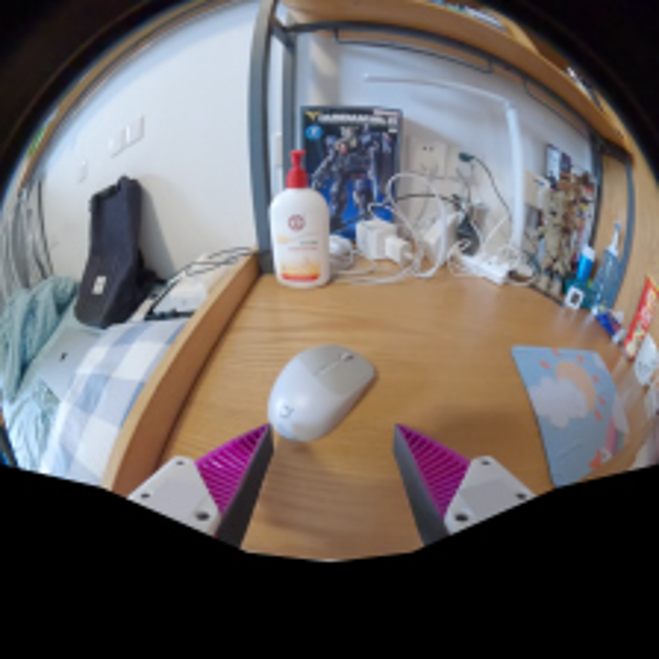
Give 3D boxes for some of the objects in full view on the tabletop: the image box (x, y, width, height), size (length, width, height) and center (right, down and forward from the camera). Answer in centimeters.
1. white computer mouse: [268, 344, 109, 97], [9.5, 6.3, 3.6], [-0.8, 5.7, 22.3] cm

